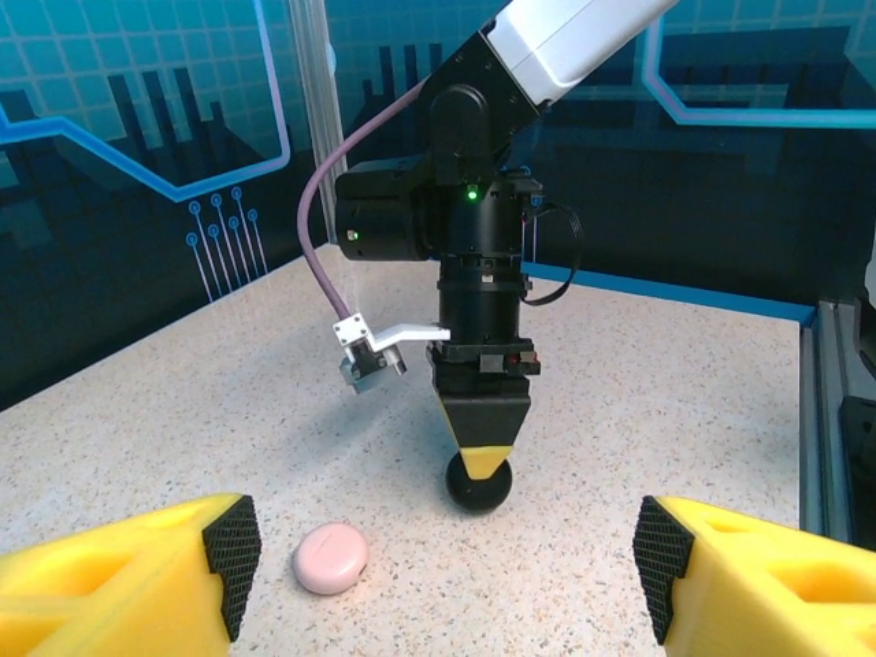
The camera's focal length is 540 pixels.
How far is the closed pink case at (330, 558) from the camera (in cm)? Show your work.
True size ≈ 4.6 cm
Endpoints: (307, 535), (355, 582)
Apparent size = √((355 - 307)² + (582 - 535)²) = 67 px
Distance from the camera = focal length · true size / apparent size = 540 · 4.6 / 67 = 37.1 cm
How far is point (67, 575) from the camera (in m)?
0.068
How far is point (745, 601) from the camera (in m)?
0.062
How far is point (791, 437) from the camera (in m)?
0.439
